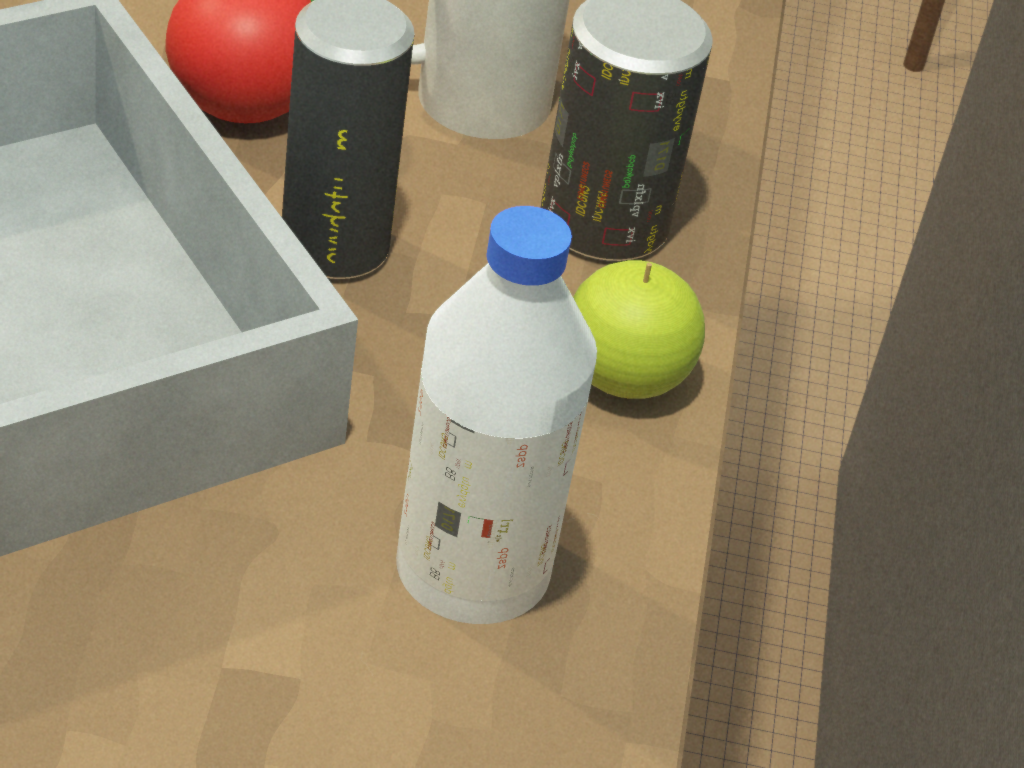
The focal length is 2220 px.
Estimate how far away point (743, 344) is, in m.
2.485
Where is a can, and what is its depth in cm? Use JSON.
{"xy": [625, 123], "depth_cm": 103.5}
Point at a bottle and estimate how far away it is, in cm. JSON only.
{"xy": [497, 428], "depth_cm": 84.2}
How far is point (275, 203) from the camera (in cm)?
109.9
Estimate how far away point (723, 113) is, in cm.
120.0
